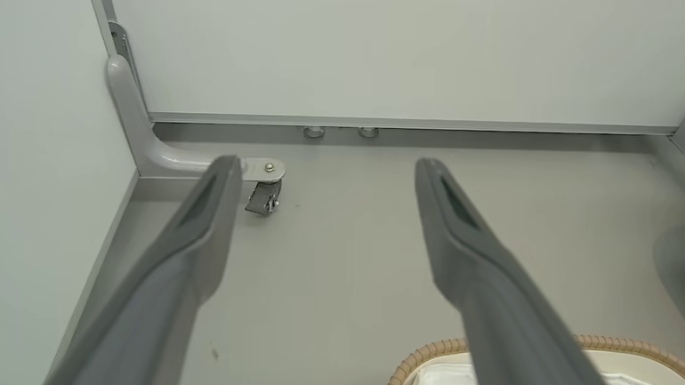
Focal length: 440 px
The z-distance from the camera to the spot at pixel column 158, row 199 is 66.3 cm.
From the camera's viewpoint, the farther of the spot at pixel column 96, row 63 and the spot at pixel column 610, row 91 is the spot at pixel column 610, row 91.
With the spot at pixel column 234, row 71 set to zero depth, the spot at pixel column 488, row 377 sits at -56.1 cm.
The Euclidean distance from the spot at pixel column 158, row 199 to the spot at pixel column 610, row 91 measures 74.9 cm.
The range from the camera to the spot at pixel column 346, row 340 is 54.7 cm.
